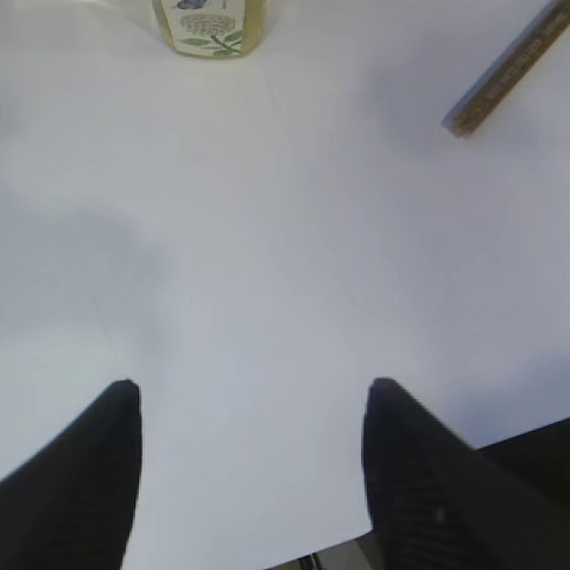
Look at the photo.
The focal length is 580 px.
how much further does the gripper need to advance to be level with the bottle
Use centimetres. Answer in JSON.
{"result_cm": 21.4}
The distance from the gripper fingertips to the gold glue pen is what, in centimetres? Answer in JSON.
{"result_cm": 29.9}
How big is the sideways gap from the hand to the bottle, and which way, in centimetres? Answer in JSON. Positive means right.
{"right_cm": -1.9}
